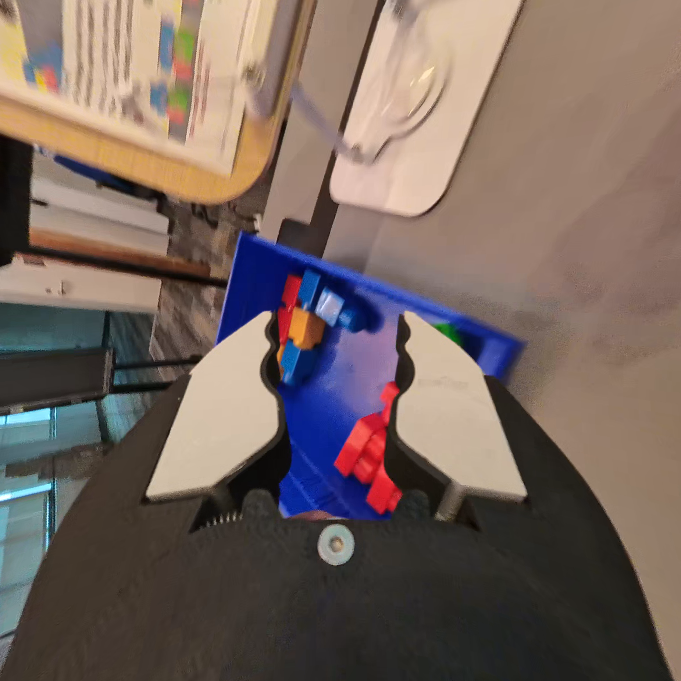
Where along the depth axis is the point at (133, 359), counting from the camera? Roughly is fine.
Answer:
449 cm.
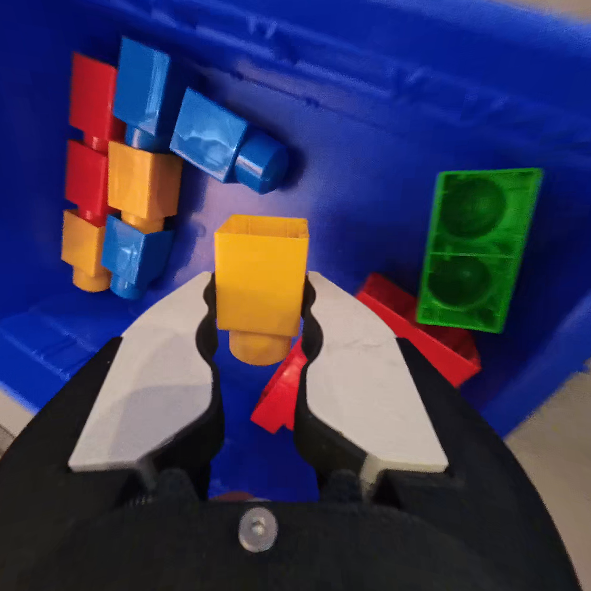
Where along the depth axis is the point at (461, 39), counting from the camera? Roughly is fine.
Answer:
8 cm.
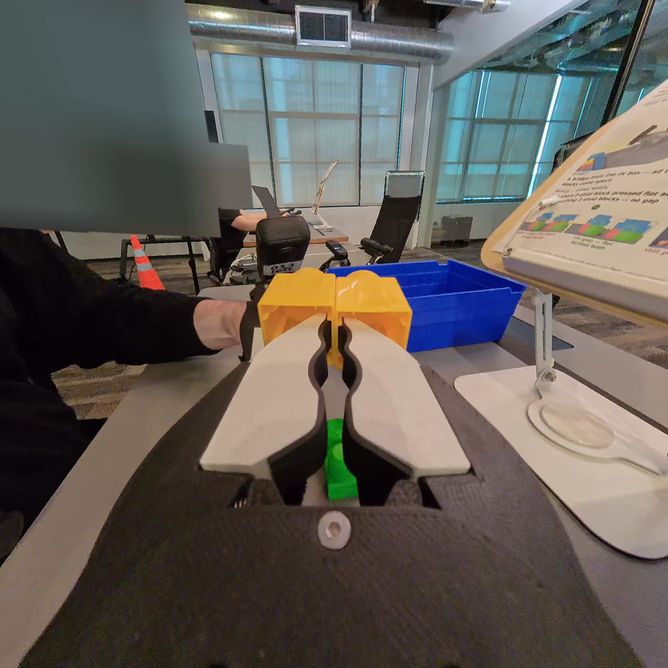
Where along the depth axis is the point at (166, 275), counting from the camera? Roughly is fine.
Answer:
391 cm.
